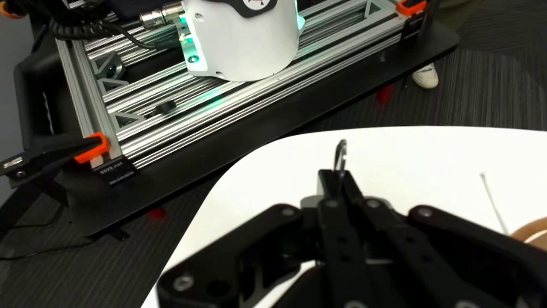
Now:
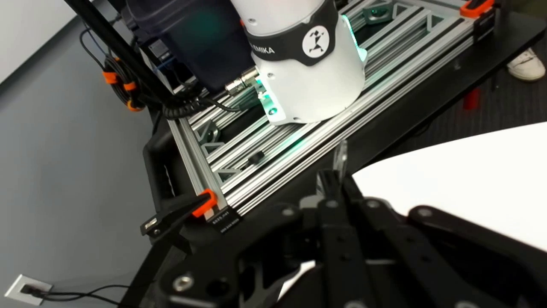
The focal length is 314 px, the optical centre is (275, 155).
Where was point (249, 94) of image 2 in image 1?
[169, 33]
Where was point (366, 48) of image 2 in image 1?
[305, 16]
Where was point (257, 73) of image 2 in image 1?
[182, 10]
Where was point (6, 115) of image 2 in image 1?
out of view
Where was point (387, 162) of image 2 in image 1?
[303, 138]
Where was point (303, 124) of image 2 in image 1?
[226, 81]
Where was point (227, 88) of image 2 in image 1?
[142, 18]
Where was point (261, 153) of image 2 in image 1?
[173, 103]
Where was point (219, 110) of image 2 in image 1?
[128, 43]
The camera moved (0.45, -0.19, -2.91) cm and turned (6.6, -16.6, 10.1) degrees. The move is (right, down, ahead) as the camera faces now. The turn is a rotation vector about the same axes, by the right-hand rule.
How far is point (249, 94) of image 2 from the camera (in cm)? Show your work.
Match in image 1: (169, 33)
Lens distortion: small
With the camera's turn undone = (169, 33) rotated by (-6.6, 16.6, -10.1) degrees = (251, 90)
Parallax in y = 90 - 94 = -4 px, too small to triangulate
Depth by eye ≈ 51.6 cm
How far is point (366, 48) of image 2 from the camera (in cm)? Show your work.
Match in image 1: (305, 16)
Lens distortion: small
With the camera's turn undone = (305, 16) rotated by (-6.6, 16.6, -10.1) degrees = (375, 39)
Parallax in x = 375 - 366 = 9 px, too small to triangulate
Depth by eye ≈ 50.5 cm
